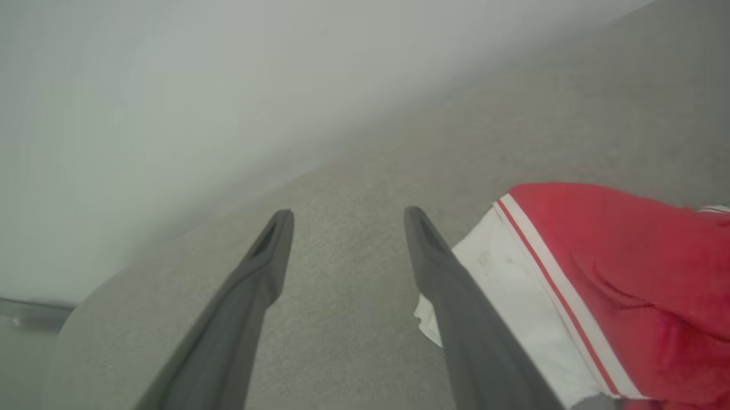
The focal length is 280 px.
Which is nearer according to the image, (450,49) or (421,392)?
(421,392)

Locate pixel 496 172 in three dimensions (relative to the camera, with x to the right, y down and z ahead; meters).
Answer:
(0.141, -0.026, 0.293)

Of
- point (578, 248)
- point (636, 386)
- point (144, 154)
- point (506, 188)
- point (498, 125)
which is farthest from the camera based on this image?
point (144, 154)

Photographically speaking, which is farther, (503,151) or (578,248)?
(503,151)

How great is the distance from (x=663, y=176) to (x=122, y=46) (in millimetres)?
580

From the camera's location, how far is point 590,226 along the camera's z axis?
23.2cm

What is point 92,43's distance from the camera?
293 millimetres

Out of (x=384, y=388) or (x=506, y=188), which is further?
(x=506, y=188)

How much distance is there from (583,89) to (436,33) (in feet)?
0.696

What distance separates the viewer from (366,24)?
1.220ft

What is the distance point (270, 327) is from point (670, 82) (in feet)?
1.713

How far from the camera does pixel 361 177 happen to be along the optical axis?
1.111 ft

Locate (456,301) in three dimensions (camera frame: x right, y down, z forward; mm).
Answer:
(22, 24, 64)

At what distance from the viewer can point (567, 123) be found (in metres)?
0.308

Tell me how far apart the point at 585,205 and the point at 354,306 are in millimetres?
225

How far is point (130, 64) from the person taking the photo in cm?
32.2

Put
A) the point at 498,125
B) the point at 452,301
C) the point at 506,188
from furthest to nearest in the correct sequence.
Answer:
the point at 498,125 > the point at 506,188 > the point at 452,301

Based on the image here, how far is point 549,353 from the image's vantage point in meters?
0.199

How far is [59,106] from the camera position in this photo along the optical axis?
32.7 cm

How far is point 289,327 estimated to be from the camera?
254mm

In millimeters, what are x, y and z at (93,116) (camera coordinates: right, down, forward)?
(-352, -105, 351)

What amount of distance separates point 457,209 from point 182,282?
1.025ft

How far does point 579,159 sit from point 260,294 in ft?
1.071
